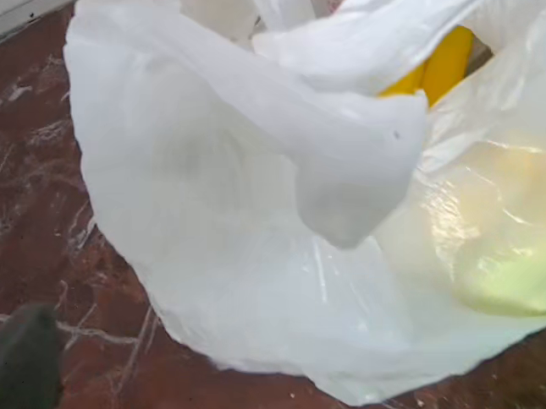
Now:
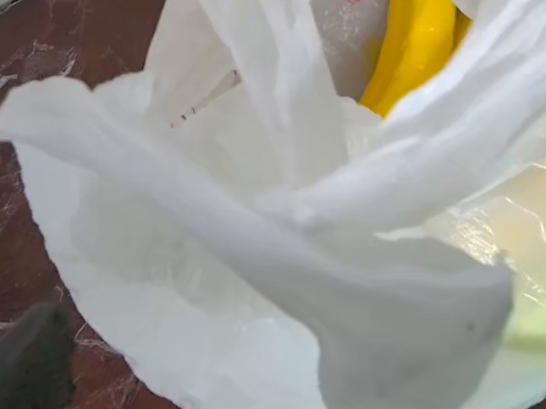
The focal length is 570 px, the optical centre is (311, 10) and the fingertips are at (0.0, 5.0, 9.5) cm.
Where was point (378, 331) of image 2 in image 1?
[340, 156]
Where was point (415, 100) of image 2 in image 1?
out of view
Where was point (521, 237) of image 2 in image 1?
[481, 204]
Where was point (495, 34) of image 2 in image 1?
out of view
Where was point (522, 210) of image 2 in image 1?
[481, 179]
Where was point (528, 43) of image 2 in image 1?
out of view
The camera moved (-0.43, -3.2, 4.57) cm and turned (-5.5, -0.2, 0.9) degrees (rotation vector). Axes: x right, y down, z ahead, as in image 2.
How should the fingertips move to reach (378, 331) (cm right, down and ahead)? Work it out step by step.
Match in image 1: (340, 156)
Lens distortion: small
With the camera's turn undone = (340, 156) rotated by (5.5, 0.2, -0.9) degrees = (343, 98)
Disparity in y = 98 − 331 = -233 px
Pixels from centre = 98 − 10 = 88 px
Depth = (focal length × move down − pixels from centre × move ahead) / disparity = (570 × (-3.2) − 88 × 4.57) / (-233) = (-1824 − 402.16) / (-233) = -2226.16 / (-233) = 9.6 cm
Right of the camera ≈ 1.1 cm
Down from the camera ≈ 5.0 cm
Offset = (right, down, depth) − fingertips = (1.1, 5.0, 9.6) − (0.0, 5.0, 9.5) = (1.1, 0.0, 0.1) cm
Between the fingers? yes
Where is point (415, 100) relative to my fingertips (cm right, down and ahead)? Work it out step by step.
Match in image 1: out of view, so can't triangulate
Depth ≈ 10.0 cm
Right of the camera = (x − centre x) × depth / focal length = (415 − 311) × 10.0 / 570 = 1.8 cm
Down from the camera = (y − centre y) × depth / focal length = (100 − 10) × 10.0 / 570 = 1.6 cm
Offset = (right, down, depth) − fingertips = (1.8, 1.6, 10.0) − (0.0, 5.0, 9.5) = (1.8, -3.4, 0.5) cm
Between the fingers? no
